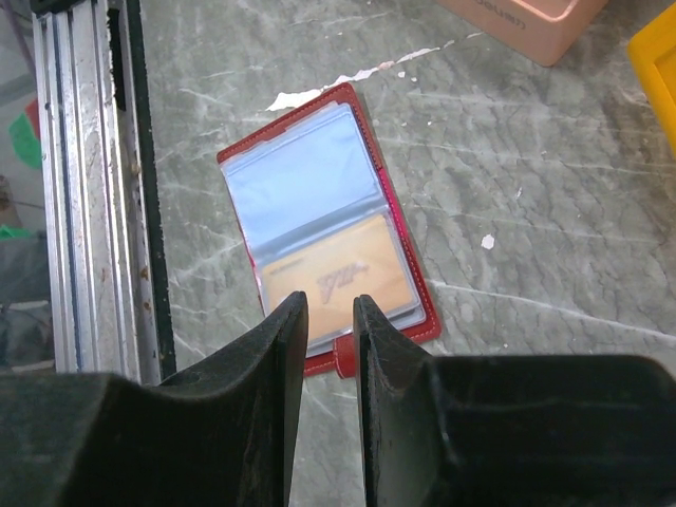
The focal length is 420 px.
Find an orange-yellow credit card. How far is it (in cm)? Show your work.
Pixel: (357, 261)
Opposite edges: (319, 241), (349, 327)
Size in the image = √((349 − 319)² + (327 − 241)²) = 91 px
Real size ≈ 5.3 cm
Distance = focal length × real size ÷ size in the image = 420 × 5.3 ÷ 91 = 24.5 cm
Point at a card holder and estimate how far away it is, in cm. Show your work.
Pixel: (318, 210)
Opposite edges: (252, 266), (400, 209)
Size in the image = √((400 − 252)² + (266 − 209)²) = 159 px
Real size ≈ 10.1 cm
Distance = focal length × real size ÷ size in the image = 420 × 10.1 ÷ 159 = 26.7 cm
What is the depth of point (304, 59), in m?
0.271
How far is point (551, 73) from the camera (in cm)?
21.7
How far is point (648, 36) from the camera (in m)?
0.172
